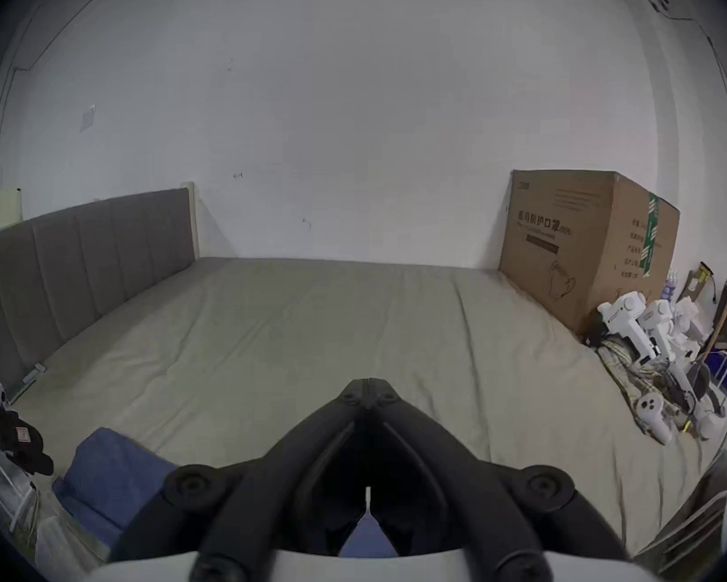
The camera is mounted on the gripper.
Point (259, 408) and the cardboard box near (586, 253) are 90.9 cm apart.
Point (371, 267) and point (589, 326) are 84.2 cm apart.
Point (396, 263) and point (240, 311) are 71.3 cm apart.
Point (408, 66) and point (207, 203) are 111.4 cm apart.
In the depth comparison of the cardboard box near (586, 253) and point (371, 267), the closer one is the cardboard box near (586, 253).
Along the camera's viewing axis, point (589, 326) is 56.4 cm out.
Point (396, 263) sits 113.2 cm from the camera.
